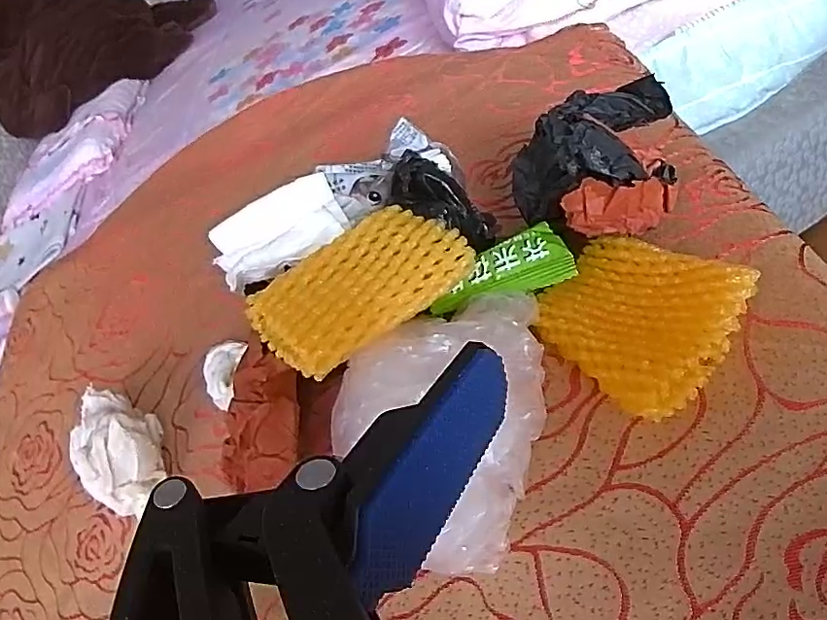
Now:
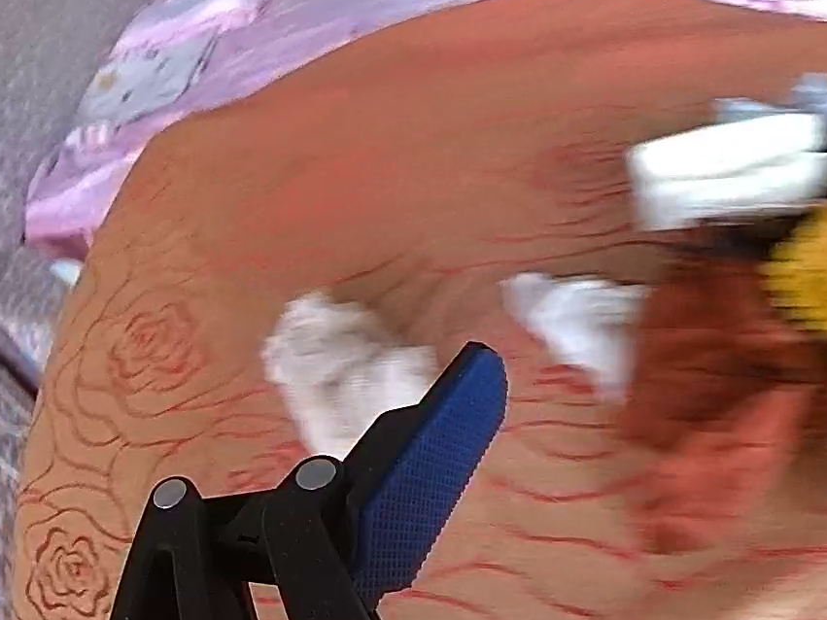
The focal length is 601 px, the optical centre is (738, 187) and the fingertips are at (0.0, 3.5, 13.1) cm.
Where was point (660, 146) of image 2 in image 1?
[220, 228]
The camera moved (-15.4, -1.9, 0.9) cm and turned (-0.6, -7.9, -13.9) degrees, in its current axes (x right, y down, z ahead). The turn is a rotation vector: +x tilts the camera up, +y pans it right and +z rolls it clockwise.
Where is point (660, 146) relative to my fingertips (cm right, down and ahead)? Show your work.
In image 1: (220, 228)
Lens distortion: too large to triangulate
Depth by eye ~ 18.8 cm
Right of the camera = (x - centre x) * depth / focal length = (660 - 738) * 18.8 / 601 = -2.4 cm
Down from the camera = (y - centre y) * depth / focal length = (146 - 187) * 18.8 / 601 = -1.3 cm
From the fingertips = (right, down, depth) - fingertips = (-2.4, -1.3, 18.8) - (0.0, 3.5, 13.1) = (-2.4, -4.8, 5.7) cm
Between the fingers? no
